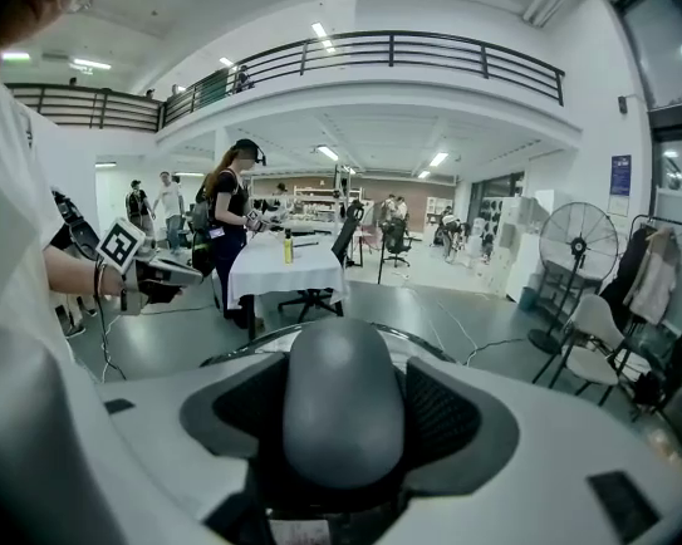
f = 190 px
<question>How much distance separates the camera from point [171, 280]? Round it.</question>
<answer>0.3 meters.</answer>
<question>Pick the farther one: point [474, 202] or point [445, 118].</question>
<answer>Point [474, 202].</answer>
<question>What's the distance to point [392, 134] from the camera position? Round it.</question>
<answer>3.2 meters.</answer>
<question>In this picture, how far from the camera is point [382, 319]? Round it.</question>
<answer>1.9 meters.</answer>
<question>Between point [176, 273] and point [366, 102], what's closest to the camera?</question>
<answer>Point [176, 273].</answer>
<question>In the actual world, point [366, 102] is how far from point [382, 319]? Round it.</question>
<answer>2.5 meters.</answer>
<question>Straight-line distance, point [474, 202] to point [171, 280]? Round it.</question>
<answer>6.5 meters.</answer>
